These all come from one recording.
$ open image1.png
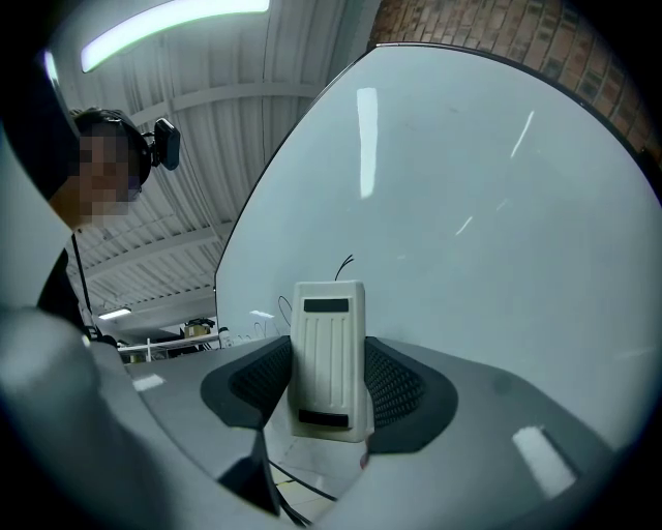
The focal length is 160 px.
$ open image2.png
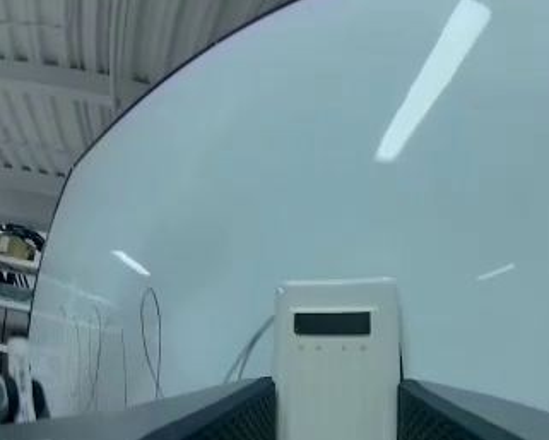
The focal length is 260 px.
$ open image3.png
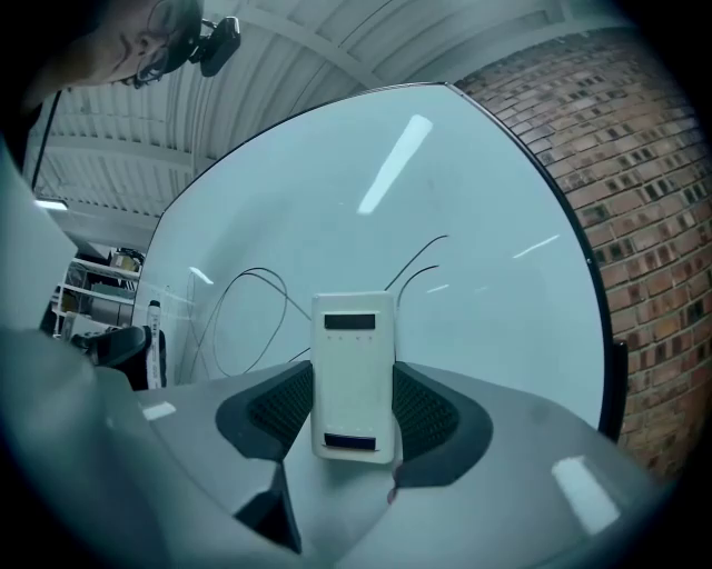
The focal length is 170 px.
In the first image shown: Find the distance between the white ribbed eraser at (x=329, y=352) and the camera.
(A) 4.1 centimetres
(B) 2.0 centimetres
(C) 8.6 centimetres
C
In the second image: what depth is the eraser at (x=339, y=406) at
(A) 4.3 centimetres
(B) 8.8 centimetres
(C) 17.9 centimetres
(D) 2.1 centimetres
B
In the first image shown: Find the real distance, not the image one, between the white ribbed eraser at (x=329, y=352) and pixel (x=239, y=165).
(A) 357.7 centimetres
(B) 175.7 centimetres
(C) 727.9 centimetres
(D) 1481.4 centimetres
B
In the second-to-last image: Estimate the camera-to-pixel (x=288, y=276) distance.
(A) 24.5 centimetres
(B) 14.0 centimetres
B
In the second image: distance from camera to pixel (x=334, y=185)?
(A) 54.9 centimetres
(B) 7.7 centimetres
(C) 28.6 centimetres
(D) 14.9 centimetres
D
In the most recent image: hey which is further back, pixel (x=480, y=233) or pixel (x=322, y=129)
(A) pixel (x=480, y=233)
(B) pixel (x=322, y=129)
B
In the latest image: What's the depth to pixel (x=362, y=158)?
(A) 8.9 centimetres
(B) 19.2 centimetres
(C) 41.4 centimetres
B
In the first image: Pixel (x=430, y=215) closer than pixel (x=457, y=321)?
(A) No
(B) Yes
A
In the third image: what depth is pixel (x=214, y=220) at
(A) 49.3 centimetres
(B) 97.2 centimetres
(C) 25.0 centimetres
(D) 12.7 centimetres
C
